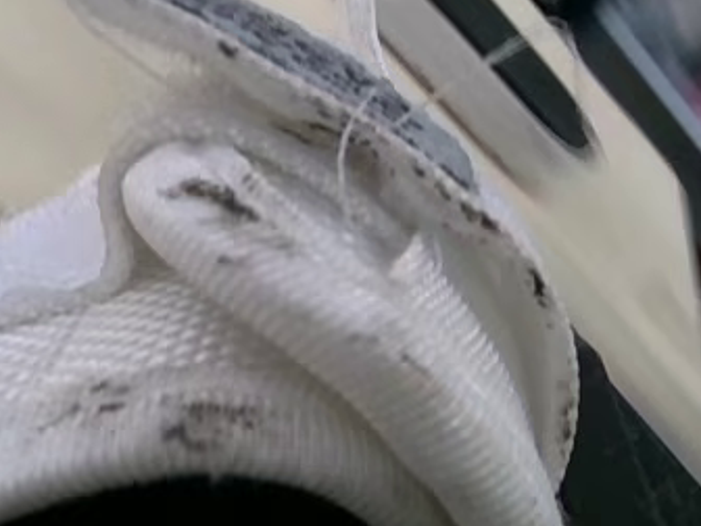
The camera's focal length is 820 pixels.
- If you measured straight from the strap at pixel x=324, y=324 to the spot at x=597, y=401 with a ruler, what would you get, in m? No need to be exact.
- approx. 0.03m
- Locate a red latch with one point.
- red latch not found
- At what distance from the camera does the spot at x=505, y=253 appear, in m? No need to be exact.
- approx. 0.06m
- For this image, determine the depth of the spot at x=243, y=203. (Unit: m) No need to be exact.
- approx. 0.06m
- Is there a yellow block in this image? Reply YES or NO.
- NO
